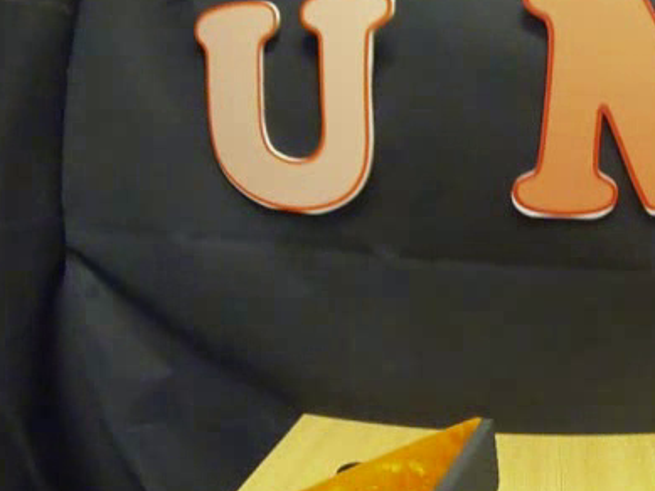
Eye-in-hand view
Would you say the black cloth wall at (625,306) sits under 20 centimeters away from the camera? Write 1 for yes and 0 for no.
0

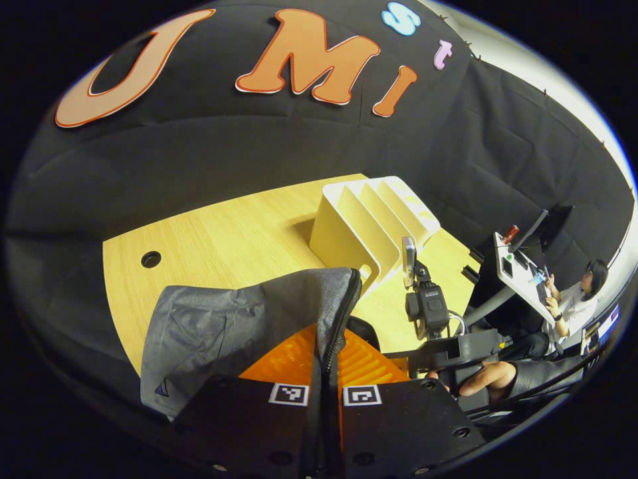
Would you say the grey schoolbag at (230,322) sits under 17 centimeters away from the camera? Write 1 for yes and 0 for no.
0

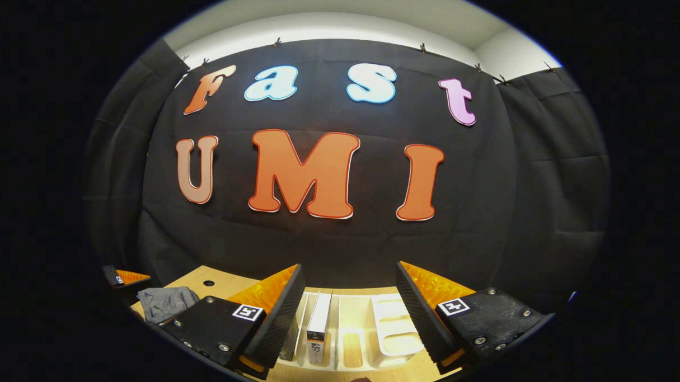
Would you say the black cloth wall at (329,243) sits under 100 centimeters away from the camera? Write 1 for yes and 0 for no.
1

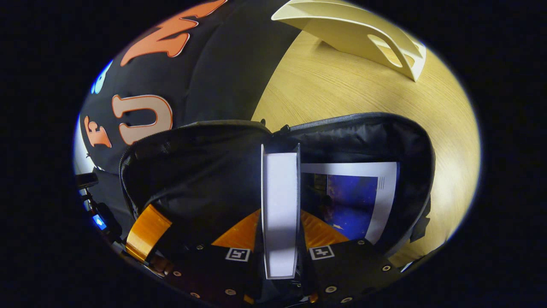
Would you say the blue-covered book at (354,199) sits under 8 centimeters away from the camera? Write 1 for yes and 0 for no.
0

